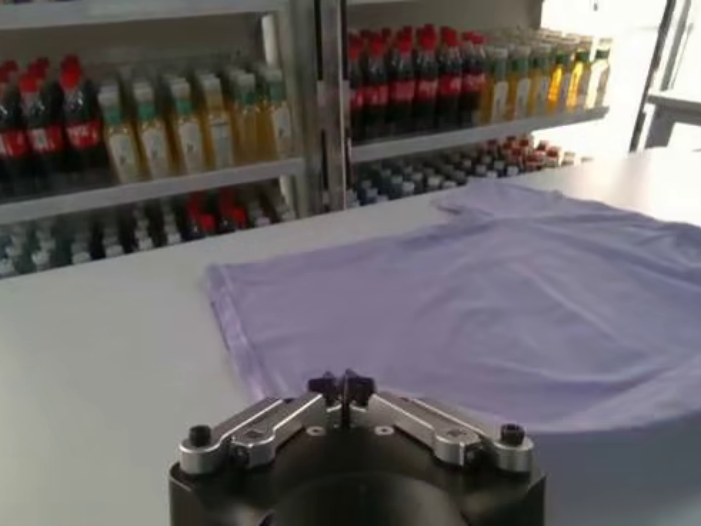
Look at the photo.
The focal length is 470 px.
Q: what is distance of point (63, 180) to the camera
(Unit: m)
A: 0.958 meters
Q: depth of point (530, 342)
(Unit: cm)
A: 41.8 centimeters
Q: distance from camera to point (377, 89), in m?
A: 1.168 meters
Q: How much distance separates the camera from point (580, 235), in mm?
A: 597 millimeters
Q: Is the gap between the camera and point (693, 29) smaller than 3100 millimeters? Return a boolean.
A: true
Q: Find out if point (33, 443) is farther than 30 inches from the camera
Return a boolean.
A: false
